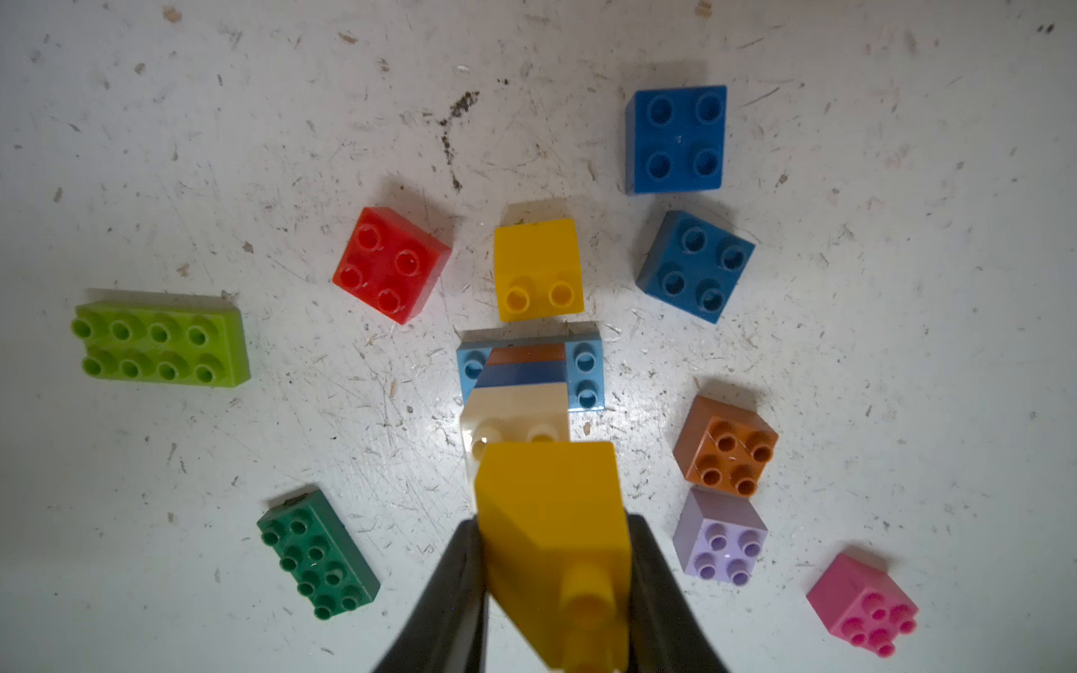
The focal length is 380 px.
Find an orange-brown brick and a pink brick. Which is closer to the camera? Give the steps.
Orange-brown brick: pixel (727, 440), depth ≈ 16.6 cm
Pink brick: pixel (865, 611), depth ≈ 18.7 cm
Compare the depths: 16.6 < 18.7
Closer to the camera: orange-brown brick
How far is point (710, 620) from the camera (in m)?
0.214
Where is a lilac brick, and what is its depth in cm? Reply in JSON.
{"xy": [719, 536], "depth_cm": 17.4}
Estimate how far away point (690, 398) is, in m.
0.183
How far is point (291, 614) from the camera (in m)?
0.209
